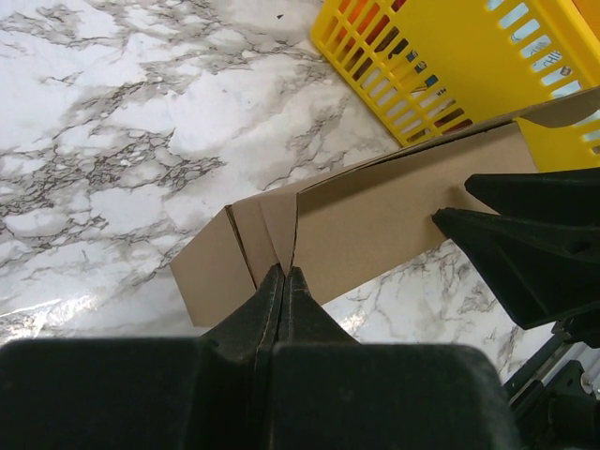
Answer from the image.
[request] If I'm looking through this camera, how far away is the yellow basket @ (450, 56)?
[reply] approximately 35.2 centimetres
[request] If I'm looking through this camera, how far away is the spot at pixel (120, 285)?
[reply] approximately 30.2 centimetres
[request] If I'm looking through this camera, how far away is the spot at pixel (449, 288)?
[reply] approximately 47.2 centimetres
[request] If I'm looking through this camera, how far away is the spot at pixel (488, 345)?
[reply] approximately 48.2 centimetres
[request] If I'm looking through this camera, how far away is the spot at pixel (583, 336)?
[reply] approximately 18.8 centimetres
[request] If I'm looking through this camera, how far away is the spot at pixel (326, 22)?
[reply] approximately 41.2 centimetres
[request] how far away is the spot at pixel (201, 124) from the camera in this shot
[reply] approximately 36.6 centimetres
